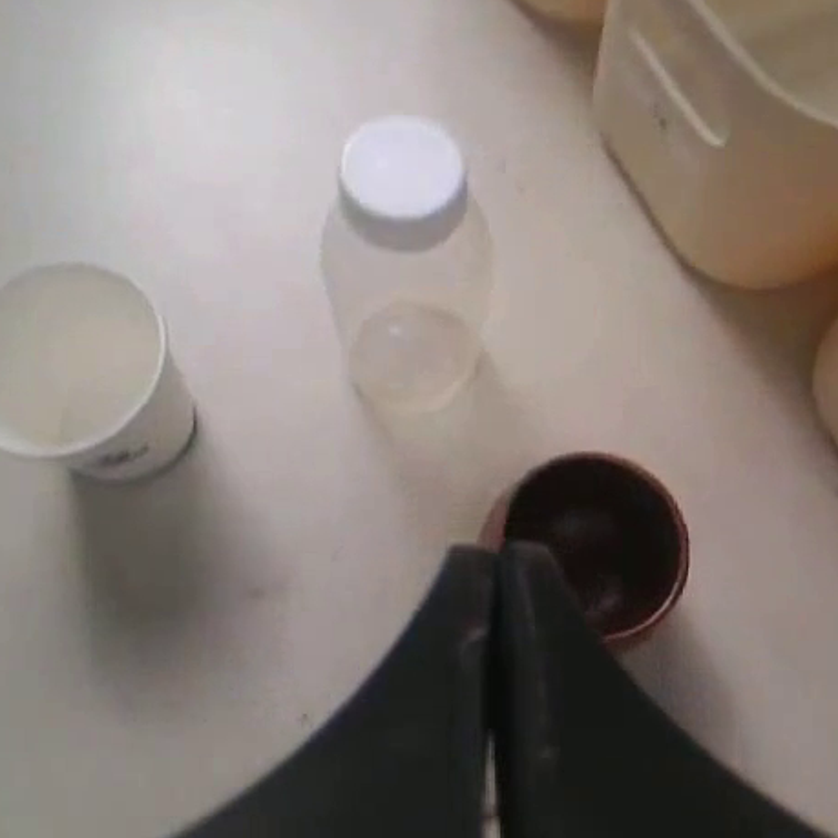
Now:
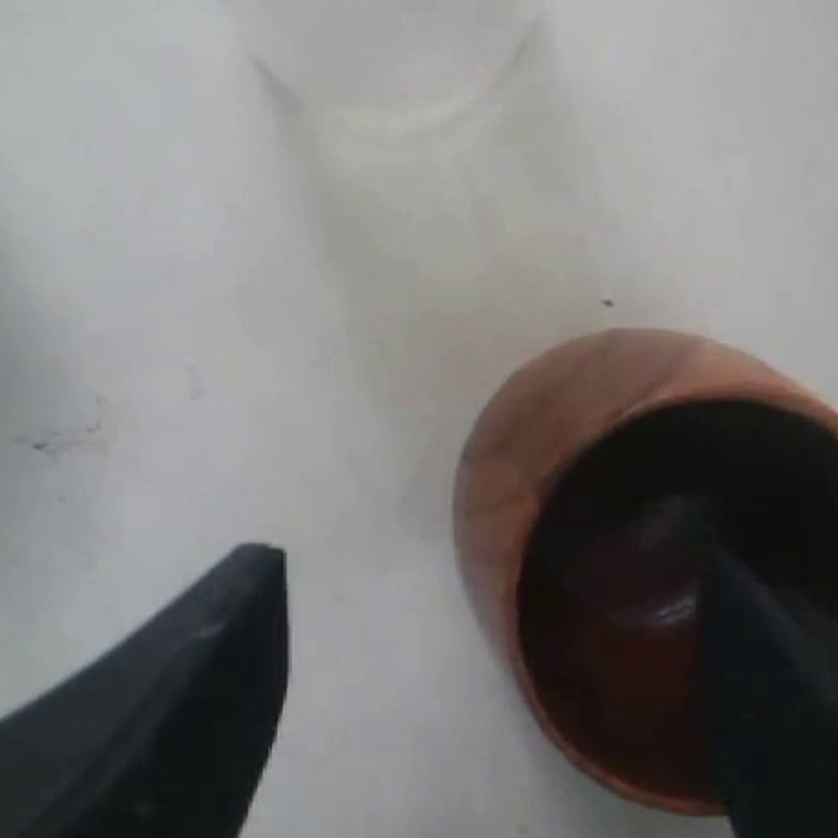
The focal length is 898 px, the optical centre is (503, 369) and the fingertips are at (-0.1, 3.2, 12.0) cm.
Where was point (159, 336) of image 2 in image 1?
[314, 530]
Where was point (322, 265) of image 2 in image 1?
[391, 484]
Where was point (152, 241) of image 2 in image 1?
[307, 481]
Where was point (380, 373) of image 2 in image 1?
[428, 535]
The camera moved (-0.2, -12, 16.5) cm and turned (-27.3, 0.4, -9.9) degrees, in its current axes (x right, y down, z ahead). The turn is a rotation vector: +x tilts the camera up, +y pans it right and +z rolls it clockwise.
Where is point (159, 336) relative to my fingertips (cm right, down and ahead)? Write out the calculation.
Match in image 1: (314, 530)
Lens distortion: small
Without the rotation = (314, 530) rotated by (27.3, -0.4, 9.9) degrees = (313, 56)
Disparity in y = 56 − 336 = -280 px
Pixels from centre = 56 − 369 = -313 px
Depth = (focal length × move down − pixels from centre × move ahead) ÷ disparity = (898 × (-12) − (-313) × 16.5) ÷ (-280) = (-10776 − (-5164.5)) ÷ (-280) = -5611.5 ÷ (-280) = 20.0 cm
Right of the camera = (x − centre x) × depth ÷ focal length = (159 − 503) × 20.0 ÷ 898 = -7.7 cm
Down from the camera = (y − centre y) × depth ÷ focal length = (336 − 369) × 20.0 ÷ 898 = -0.7 cm
From the fingertips = (right, down, depth) − fingertips = (-7.7, -0.7, 20.0) − (-0.1, 3.2, 12.0) = (-7.6, -3.9, 8.0) cm
If I closed now, would that point be between the fingertips? no
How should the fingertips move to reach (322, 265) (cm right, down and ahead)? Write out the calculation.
Match in image 1: (391, 484)
Lens distortion: small
Without the rotation = (391, 484) rotated by (27.3, -0.4, 9.9) degrees = (397, 20)
Disparity in y = 20 − 265 = -245 px
Pixels from centre = 20 − 369 = -349 px
Depth = (focal length × move down − pixels from centre × move ahead) ÷ disparity = (898 × (-12) − (-349) × 16.5) ÷ (-245) = (-10776 − (-5758.5)) ÷ (-245) = -5017.5 ÷ (-245) = 20.5 cm
Right of the camera = (x − centre x) × depth ÷ focal length = (322 − 503) × 20.5 ÷ 898 = -4.1 cm
Down from the camera = (y − centre y) × depth ÷ focal length = (265 − 369) × 20.5 ÷ 898 = -2.4 cm
From the fingertips = (right, down, depth) − fingertips = (-4.1, -2.4, 20.5) − (-0.1, 3.2, 12.0) = (-4.0, -5.6, 8.5) cm
If I closed now, would that point be between the fingertips? no
